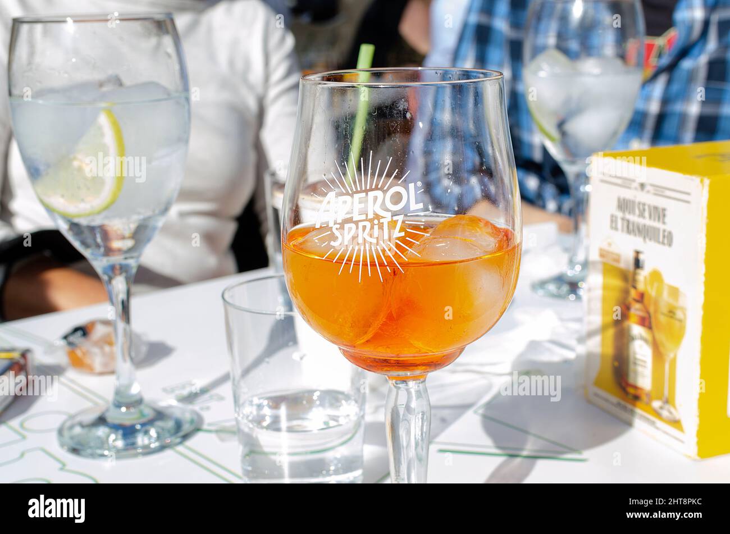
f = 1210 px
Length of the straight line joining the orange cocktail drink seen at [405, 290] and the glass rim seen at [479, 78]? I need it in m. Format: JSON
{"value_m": 0.085}

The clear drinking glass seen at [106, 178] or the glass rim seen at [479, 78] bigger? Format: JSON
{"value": "clear drinking glass"}

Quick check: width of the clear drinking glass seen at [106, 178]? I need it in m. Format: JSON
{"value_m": 0.072}

